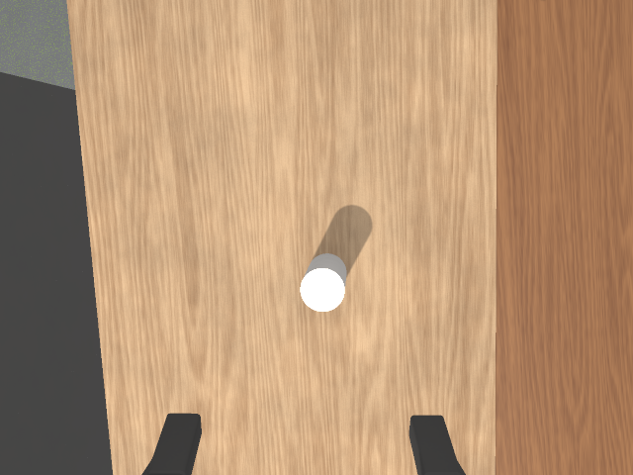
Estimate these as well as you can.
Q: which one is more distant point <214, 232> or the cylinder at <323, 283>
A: point <214, 232>
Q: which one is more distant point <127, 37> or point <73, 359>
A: point <73, 359>
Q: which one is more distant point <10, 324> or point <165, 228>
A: point <10, 324>
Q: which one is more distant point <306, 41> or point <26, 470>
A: point <26, 470>
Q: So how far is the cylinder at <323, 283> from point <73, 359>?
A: 791 millimetres
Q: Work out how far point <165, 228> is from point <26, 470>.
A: 630 millimetres
